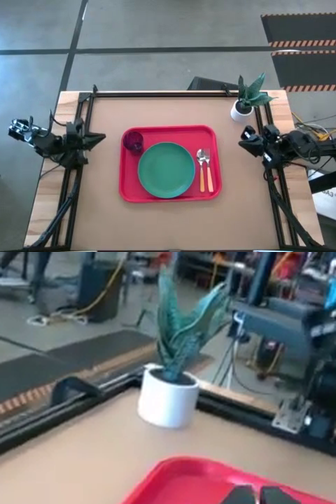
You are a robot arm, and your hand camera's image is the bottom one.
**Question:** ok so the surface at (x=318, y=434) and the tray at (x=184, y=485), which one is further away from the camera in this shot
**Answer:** surface at (x=318, y=434)

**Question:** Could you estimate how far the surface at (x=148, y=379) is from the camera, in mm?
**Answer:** 742

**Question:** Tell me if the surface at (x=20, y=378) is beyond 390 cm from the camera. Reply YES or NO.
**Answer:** NO.

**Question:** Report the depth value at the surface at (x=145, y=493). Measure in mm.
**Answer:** 501

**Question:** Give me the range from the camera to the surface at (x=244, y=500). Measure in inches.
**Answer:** 3.6

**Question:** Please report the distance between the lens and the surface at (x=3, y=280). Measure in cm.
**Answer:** 523.7

